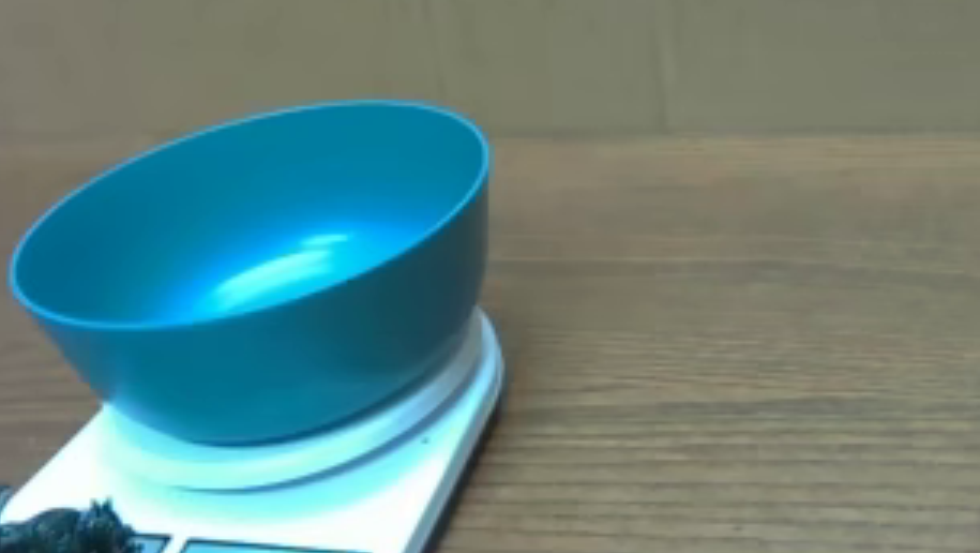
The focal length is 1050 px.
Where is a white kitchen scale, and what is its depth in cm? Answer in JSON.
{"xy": [281, 525], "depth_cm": 33.7}
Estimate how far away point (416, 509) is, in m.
0.34
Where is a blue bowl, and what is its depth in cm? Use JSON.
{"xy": [252, 274], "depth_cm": 43.9}
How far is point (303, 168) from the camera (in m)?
0.44
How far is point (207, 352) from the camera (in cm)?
30.6
